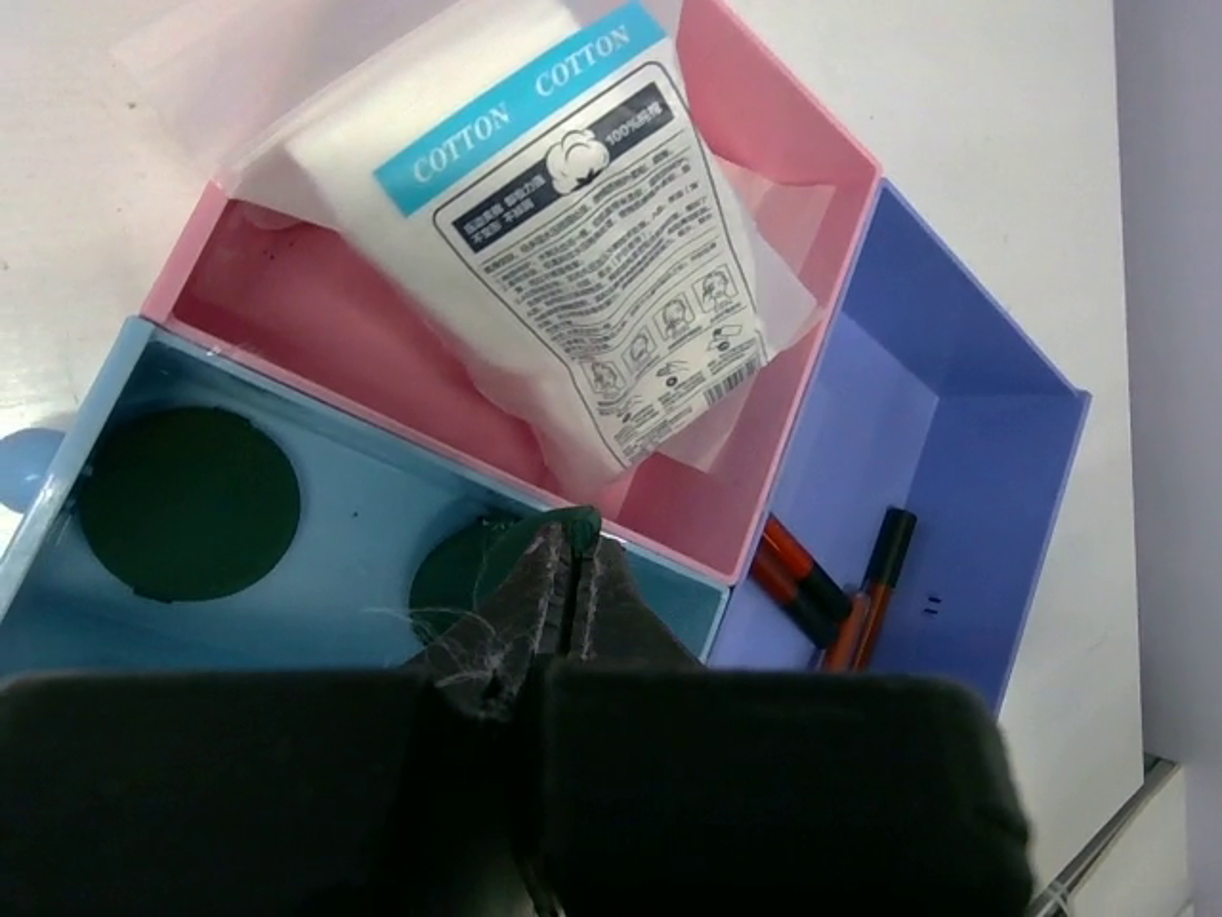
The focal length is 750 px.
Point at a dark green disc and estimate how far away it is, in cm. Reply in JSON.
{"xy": [188, 505], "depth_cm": 19.8}
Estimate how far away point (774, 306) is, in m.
0.219
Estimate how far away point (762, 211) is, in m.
0.264
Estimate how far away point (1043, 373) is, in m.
0.326
